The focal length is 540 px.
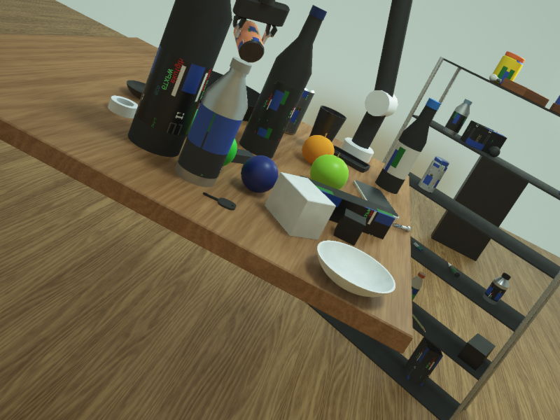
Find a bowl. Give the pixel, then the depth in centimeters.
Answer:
(354, 269), 78.3 centimeters

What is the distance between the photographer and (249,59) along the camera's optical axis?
5.117 feet

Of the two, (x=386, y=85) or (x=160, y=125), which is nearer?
(x=160, y=125)

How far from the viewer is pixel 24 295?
1679mm

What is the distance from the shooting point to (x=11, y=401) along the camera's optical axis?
133.6cm

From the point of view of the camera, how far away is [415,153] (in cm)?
125.1

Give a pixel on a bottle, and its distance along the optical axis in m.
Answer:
(215, 127), 0.784 m

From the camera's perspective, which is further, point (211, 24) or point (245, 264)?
point (211, 24)

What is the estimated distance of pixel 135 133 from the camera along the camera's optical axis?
0.854m

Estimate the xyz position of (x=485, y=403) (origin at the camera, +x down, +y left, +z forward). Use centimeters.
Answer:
(82.4, -87.4, 230.3)

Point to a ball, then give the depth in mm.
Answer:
(259,173), 862 mm

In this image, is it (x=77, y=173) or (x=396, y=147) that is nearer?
(x=77, y=173)

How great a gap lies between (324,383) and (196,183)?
4.380 feet

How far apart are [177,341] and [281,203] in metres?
1.120

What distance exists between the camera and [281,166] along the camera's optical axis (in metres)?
1.091

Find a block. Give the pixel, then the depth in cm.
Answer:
(350, 227), 87.2 cm

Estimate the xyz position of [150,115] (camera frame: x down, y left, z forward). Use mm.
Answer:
(-146, 200, 835)

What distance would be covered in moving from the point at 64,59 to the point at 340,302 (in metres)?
0.776

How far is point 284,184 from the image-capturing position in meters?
0.830

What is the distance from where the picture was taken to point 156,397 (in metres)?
1.548

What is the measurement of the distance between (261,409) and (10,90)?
122.8 cm
